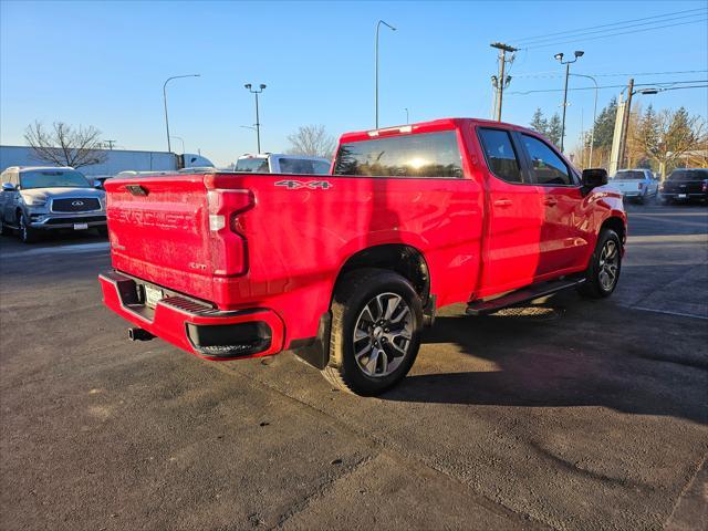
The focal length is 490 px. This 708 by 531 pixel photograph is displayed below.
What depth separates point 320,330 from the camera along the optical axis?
311 centimetres

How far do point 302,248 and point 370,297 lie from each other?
25.2 inches

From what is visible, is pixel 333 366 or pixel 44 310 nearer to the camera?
pixel 333 366

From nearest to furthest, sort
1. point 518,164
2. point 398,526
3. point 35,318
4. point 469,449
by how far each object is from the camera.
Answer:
point 398,526 → point 469,449 → point 518,164 → point 35,318

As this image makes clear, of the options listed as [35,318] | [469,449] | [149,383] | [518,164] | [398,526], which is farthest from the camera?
[35,318]

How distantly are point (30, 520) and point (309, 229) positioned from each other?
197 centimetres

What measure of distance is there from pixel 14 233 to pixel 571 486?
16.1 metres

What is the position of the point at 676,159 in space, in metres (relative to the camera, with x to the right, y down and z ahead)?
(33.13, -10.85, 50.03)

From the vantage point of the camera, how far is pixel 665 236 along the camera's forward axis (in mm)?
12969

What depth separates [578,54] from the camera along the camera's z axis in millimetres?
36438

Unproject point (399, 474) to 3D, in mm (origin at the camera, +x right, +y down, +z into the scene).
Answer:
(242, 1098, 2564)

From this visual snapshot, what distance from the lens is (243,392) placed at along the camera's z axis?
3.61 m

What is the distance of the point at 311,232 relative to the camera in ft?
9.61

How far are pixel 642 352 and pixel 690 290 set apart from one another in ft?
10.5

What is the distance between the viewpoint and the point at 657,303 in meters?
6.04

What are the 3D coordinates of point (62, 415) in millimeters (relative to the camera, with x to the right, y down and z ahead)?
(-1981, 1019, 3311)

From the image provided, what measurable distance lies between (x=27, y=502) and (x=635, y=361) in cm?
437

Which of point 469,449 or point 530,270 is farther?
point 530,270

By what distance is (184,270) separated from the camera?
3020 mm

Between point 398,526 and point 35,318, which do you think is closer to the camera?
point 398,526

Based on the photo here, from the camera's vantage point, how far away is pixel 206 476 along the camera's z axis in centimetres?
258

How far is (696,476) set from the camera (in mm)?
2543

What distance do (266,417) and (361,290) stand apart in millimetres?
1048
